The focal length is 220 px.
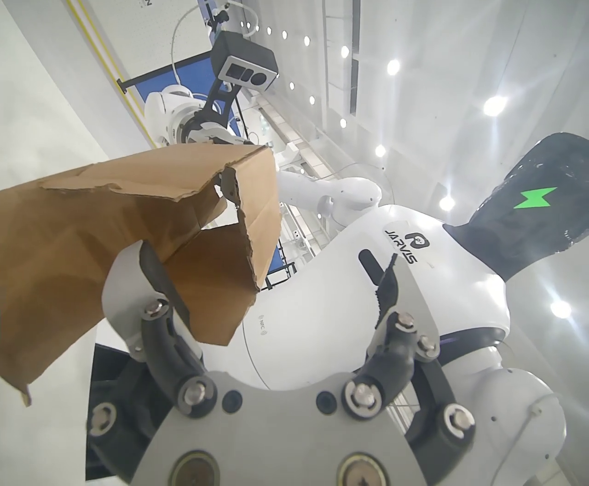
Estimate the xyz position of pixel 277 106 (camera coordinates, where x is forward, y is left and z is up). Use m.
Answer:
(6.968, 0.128, 4.513)

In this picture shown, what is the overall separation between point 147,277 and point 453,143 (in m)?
5.224

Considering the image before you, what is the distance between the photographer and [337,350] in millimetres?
356

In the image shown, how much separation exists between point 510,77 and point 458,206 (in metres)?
2.207

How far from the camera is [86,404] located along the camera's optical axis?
0.864 ft

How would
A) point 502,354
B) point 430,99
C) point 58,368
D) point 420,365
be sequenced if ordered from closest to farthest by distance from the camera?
1. point 420,365
2. point 58,368
3. point 502,354
4. point 430,99

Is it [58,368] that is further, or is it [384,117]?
[384,117]

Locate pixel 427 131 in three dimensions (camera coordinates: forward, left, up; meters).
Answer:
(4.058, -2.782, 2.196)

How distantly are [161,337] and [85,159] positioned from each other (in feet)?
1.864

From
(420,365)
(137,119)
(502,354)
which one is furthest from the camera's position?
(137,119)

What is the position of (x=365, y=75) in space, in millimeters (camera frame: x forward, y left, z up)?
(4478, -1765, 3627)

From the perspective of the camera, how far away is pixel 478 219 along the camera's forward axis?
0.390 meters

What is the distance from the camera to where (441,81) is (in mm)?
3454

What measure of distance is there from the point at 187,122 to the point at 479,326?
472mm

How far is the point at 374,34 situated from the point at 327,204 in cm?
542.2

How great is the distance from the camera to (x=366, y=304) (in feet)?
1.107

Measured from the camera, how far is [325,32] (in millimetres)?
4602

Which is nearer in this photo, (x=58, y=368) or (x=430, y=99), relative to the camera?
(x=58, y=368)

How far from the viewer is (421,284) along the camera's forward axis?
0.299 m

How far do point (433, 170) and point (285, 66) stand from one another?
4.992 metres

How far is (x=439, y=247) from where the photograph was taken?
327 mm

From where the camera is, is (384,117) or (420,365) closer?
(420,365)

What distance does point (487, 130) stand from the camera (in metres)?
3.295
